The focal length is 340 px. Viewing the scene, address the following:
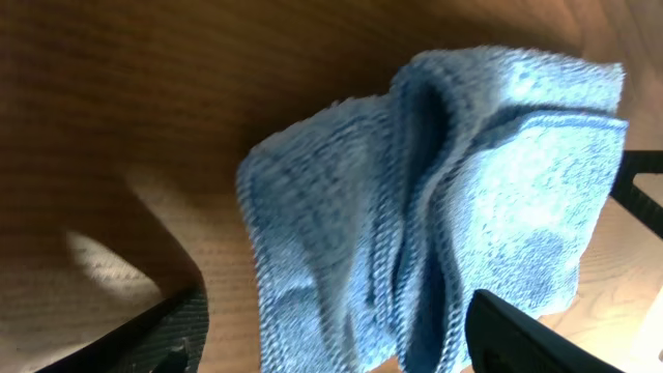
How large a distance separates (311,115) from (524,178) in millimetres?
82

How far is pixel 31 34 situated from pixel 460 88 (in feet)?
0.323

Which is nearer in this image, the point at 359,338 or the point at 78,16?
the point at 78,16

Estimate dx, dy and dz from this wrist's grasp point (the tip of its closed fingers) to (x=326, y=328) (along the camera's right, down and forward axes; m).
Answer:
(-0.001, 0.008, 0.004)

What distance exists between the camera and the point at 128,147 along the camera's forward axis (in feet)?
0.245

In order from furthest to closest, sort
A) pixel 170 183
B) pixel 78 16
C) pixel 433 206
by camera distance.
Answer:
1. pixel 433 206
2. pixel 170 183
3. pixel 78 16

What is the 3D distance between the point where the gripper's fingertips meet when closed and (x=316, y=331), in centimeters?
1.0

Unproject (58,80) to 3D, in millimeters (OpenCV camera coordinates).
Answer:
(-53, -21, 64)

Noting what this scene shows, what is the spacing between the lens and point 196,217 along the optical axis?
8.9 centimetres

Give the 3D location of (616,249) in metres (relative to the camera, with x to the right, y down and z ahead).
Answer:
(0.305, 0.067, 0.358)

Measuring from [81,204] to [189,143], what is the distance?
0.087 ft

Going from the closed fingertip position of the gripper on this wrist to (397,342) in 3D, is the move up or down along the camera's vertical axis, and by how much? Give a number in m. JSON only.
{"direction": "down", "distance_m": 0.018}

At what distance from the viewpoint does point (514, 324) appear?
0.071 m

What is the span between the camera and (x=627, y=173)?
148 millimetres

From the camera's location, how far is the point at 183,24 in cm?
7.2

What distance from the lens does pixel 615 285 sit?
16.65 inches

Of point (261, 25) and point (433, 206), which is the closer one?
point (261, 25)

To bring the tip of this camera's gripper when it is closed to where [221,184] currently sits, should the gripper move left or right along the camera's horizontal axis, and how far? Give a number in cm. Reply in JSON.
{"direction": "left", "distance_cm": 2.9}

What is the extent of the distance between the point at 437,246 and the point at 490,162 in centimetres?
3.2

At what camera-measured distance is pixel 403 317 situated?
0.353 ft

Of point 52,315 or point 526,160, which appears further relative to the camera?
point 526,160

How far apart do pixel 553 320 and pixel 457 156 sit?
0.314 meters

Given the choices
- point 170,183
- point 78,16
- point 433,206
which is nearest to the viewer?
point 78,16

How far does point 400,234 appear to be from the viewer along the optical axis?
103 mm

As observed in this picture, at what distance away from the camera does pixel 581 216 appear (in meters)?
0.148

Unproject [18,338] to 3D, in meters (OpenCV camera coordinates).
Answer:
(-0.072, 0.035, 0.077)

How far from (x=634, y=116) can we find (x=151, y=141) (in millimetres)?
311
